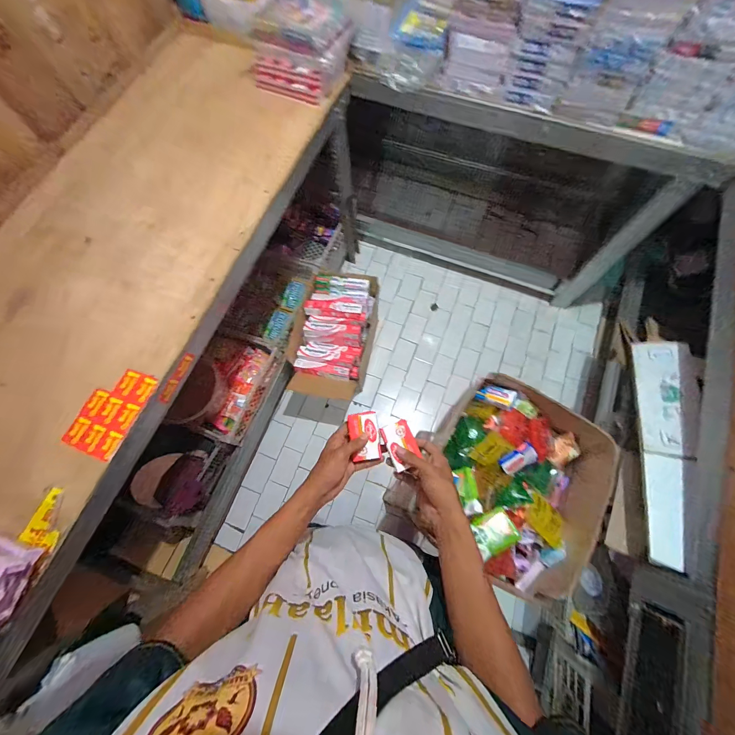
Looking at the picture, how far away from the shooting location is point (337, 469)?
480 millimetres

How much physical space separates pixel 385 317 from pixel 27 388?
1.25 metres

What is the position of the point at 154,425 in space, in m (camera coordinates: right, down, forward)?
(-0.459, 0.126, 0.694)

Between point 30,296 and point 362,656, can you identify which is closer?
point 362,656

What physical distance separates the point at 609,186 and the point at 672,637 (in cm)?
150.3

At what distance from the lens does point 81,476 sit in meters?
0.60

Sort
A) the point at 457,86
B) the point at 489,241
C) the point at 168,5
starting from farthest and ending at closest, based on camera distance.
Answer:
the point at 489,241, the point at 168,5, the point at 457,86

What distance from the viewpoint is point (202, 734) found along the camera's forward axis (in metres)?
0.20

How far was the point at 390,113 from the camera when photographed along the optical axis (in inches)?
57.40

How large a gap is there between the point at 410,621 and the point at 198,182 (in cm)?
103.5

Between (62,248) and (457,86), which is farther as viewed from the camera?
(457,86)

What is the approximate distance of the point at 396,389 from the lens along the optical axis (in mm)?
1446

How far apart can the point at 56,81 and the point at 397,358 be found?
53.04 inches

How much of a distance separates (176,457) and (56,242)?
0.71 m

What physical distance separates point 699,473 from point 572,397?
0.77 meters

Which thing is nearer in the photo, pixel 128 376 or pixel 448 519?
pixel 448 519

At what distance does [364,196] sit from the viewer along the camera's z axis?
171.7cm

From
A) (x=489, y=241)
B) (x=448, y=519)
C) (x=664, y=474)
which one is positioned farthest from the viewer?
(x=489, y=241)

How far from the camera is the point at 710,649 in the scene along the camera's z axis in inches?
21.13

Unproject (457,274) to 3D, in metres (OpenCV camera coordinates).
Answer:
(0.462, -0.477, 1.647)

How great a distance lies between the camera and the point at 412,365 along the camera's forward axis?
1.50 metres

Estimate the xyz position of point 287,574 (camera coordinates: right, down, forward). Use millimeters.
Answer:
(-103, 268, 415)

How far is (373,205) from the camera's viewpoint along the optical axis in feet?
5.67
